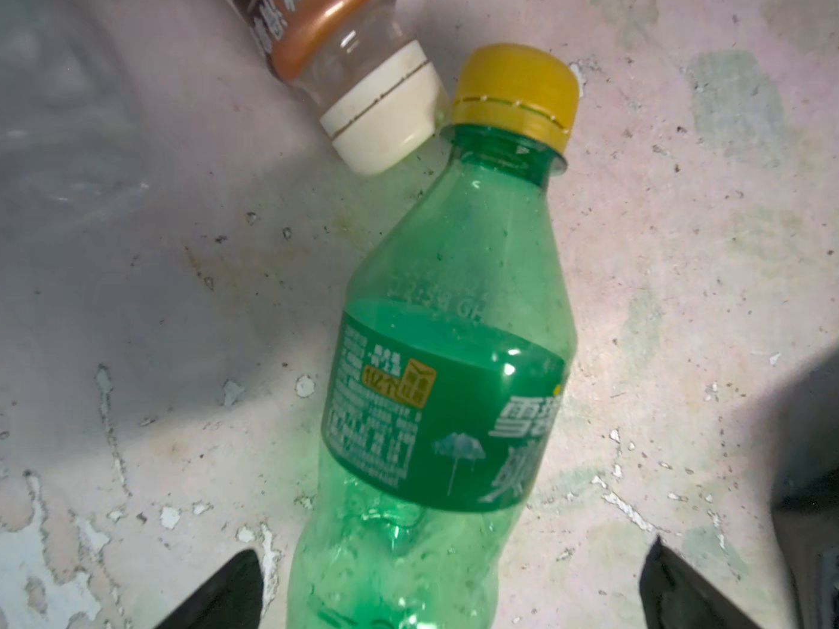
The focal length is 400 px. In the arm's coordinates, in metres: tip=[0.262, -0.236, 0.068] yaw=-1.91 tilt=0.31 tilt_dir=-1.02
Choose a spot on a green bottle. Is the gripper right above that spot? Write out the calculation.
Green bottle: pixel (455, 353)
Spot straight below the gripper: (444, 560)
Gap right in the picture ≈ 0.001 m
Gap up in the picture ≈ 0.048 m
Picture right, in the arm's axes = (cos(yaw), sin(yaw)) = (cos(-1.91), sin(-1.91)) = (-0.333, -0.943)
Picture up, in the arm's axes = (-sin(yaw), cos(yaw)) = (0.943, -0.333)
Move = gap right * picture right + gap up * picture up = 0.001 * (-0.333, -0.943) + 0.048 * (0.943, -0.333) = (0.045, -0.017) m
Goal = tip + move = (0.262, -0.236) + (0.045, -0.017) = (0.307, -0.253) m
Distance to move = sqrt(0.045^2 + (-0.017)^2) = 0.048 m
Lined up (within 0.02 m)? 0.048 >= 0.02, so no
